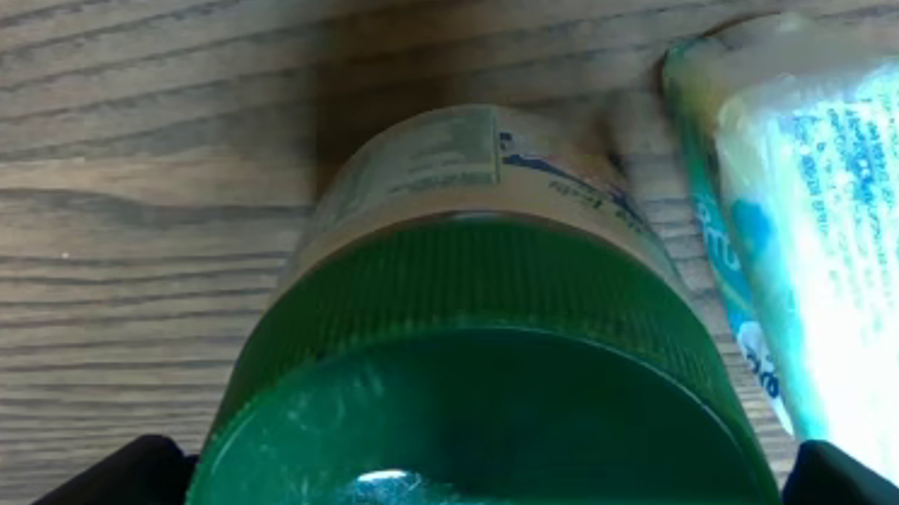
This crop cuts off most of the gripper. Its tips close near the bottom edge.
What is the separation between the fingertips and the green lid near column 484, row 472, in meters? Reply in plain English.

The gap between the jaw tips and the green lid near column 484, row 472 is about 0.020 meters.

